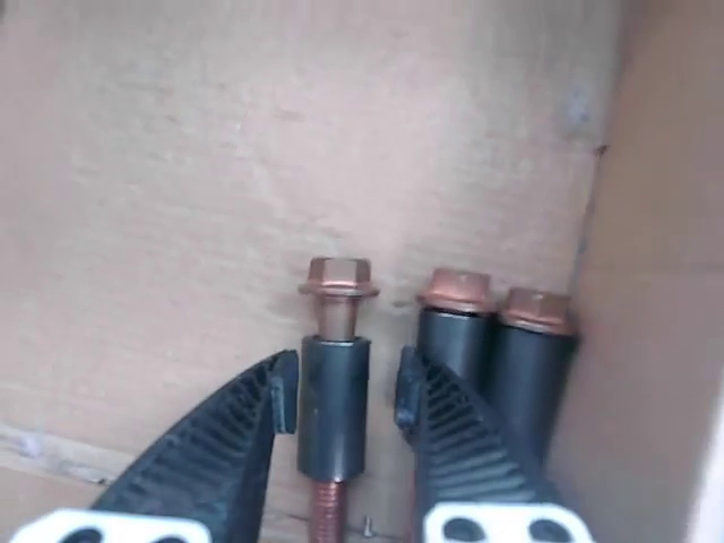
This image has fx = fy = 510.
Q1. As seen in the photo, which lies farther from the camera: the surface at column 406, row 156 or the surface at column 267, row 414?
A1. The surface at column 406, row 156, I'd say.

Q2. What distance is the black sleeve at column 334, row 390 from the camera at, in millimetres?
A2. I'd estimate 121mm.

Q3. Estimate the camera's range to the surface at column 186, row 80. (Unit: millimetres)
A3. Looks like 162mm.

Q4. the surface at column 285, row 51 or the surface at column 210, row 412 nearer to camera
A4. The surface at column 210, row 412 is nearer the lens.

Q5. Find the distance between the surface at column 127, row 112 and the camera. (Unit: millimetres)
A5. 163mm or so.

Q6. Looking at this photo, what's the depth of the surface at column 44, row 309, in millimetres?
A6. I'd say 165mm.

